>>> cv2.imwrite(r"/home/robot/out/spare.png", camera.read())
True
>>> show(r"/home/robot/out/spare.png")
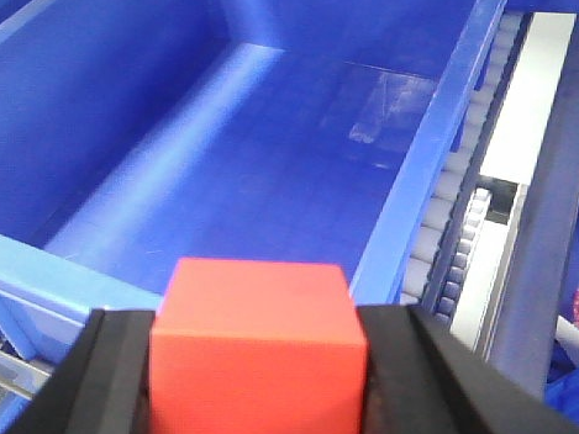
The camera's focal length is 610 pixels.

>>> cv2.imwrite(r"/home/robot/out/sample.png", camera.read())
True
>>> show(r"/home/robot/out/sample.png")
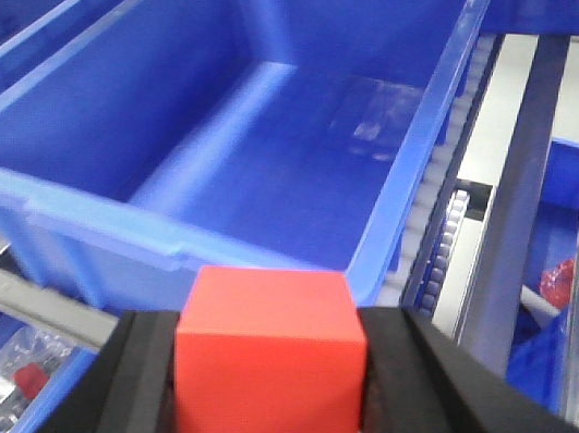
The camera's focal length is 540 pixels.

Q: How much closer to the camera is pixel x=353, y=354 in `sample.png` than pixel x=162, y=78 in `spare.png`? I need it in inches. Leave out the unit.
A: 22.0
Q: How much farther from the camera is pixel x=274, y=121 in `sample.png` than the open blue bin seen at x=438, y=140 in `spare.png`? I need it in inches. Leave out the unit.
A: 13.1
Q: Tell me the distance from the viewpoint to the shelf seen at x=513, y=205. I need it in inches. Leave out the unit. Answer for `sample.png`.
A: 20.6
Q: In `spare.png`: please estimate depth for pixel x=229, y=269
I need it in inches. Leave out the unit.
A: 4.6
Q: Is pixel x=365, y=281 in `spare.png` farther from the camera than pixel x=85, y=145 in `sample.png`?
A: Nope
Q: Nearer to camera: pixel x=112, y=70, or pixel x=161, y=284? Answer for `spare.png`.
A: pixel x=161, y=284
